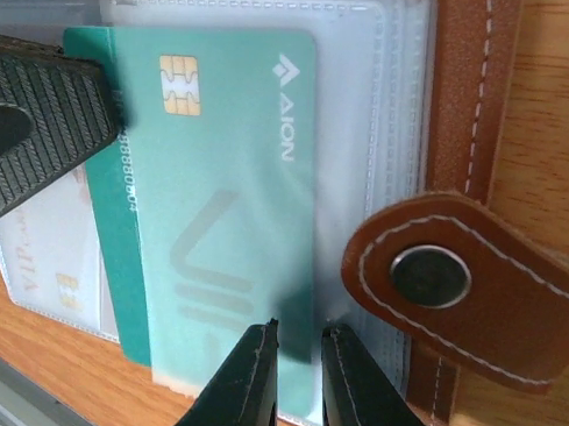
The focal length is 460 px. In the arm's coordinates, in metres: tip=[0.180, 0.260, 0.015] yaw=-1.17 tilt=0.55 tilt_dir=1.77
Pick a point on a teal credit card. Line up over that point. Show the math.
Teal credit card: at (208, 178)
Where the gripper would land: (299, 348)
Offset right in the picture ~ -0.018 m
Offset up in the picture ~ 0.036 m
Picture right, in the arm's axes = (cos(yaw), sin(yaw)) = (cos(-1.17), sin(-1.17)) = (0.390, -0.921)
Picture up, in the arm's axes = (-sin(yaw), cos(yaw)) = (0.921, 0.390)
Move = offset right * picture right + offset up * picture up = -0.018 * (0.390, -0.921) + 0.036 * (0.921, 0.390) = (0.026, 0.031) m
Target = tip + move = (0.180, 0.260) + (0.026, 0.031) = (0.206, 0.291) m
Length of the move = sqrt(0.026**2 + 0.031**2) = 0.040 m
Already lined up (within 0.02 m)? 0.040 >= 0.02, so no
